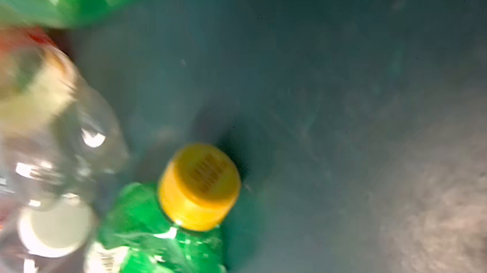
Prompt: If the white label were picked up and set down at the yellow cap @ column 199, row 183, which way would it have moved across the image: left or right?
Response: right

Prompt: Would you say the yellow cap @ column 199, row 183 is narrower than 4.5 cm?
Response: yes

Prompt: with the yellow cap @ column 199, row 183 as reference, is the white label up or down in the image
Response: down

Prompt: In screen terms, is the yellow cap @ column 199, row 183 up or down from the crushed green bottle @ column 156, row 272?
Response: up

